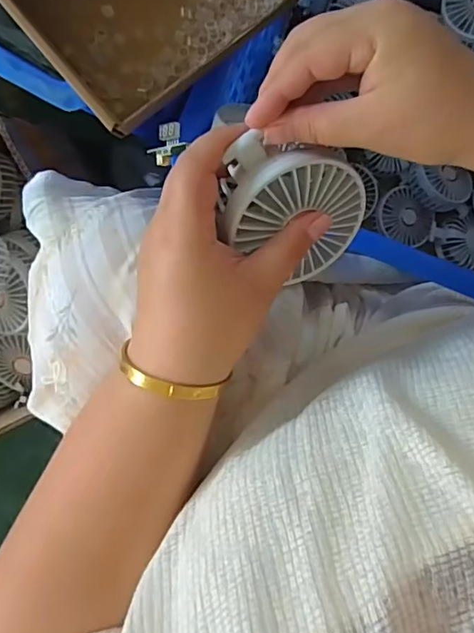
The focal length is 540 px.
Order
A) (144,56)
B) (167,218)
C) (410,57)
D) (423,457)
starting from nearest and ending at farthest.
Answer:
(410,57)
(423,457)
(167,218)
(144,56)

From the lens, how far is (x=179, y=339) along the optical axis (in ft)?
0.93

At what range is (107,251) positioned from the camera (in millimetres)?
347

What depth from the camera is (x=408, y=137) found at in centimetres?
24.6

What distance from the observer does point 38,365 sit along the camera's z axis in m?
0.37

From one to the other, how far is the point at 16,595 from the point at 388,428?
0.727ft

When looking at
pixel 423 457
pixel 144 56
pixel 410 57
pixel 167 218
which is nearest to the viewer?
pixel 410 57

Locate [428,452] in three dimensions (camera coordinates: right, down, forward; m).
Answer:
(0.086, 0.060, 0.246)

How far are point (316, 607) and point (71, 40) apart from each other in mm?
361

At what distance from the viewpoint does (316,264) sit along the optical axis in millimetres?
334

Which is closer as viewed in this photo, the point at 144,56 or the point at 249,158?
the point at 249,158

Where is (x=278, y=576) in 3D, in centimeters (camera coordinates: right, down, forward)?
(1.8, 10.8, 24.6)

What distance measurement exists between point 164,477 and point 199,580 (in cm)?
5.9

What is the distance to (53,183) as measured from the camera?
0.43 m

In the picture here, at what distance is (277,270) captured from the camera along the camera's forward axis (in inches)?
11.45

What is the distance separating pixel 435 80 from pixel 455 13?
435 mm

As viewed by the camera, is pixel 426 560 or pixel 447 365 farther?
pixel 447 365

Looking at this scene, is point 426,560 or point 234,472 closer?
point 426,560

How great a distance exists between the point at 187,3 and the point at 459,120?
228 mm

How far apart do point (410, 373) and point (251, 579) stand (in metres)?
0.13

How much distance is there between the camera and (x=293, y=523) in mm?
258

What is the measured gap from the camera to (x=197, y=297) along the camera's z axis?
0.914 ft

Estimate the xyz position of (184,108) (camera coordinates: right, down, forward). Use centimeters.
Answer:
(-3.8, -14.9, 38.1)
